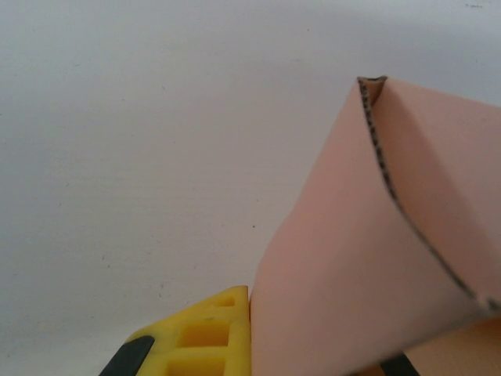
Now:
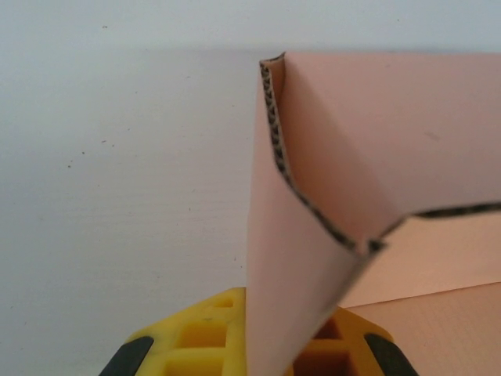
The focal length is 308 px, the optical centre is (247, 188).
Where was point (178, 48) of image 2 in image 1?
[66, 27]
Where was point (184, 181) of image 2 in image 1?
[54, 170]
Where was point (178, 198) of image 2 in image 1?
[46, 187]
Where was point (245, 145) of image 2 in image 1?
[127, 136]
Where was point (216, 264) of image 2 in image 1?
[79, 258]
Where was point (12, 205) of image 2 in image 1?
out of view
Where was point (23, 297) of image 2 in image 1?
out of view
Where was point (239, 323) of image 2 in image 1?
on the gripper
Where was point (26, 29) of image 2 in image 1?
out of view
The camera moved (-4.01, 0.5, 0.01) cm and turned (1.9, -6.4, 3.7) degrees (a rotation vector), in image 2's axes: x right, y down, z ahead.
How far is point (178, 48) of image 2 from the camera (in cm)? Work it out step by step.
Same point in image 1: (66, 27)
Lens distortion: small
Corrected for the turn = (66, 27) rotated by (-1.9, 6.4, -3.7) degrees = (103, 58)
Shift in x = 103 - 178 = -75 px
Pixels from centre = 103 - 247 = -144 px
Depth = (focal length * move right - pixels from centre * move ahead) / shift = (308 * (-4.01) - (-144) * 0.01) / (-75) = (-1235.08 - (-1.44)) / (-75) = -1233.64 / (-75) = 16.4 cm
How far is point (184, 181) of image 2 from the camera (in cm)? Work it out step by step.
Same point in image 1: (54, 170)
Lens distortion: small
Corrected for the turn = (54, 170) rotated by (-1.9, 6.4, -3.7) degrees = (99, 192)
Shift in x = 99 - 184 = -85 px
Pixels from centre = 99 - 247 = -148 px
Depth = (focal length * move right - pixels from centre * move ahead) / shift = (308 * (-4.01) - (-148) * 0.01) / (-85) = (-1235.08 - (-1.48)) / (-85) = -1233.6 / (-85) = 14.5 cm
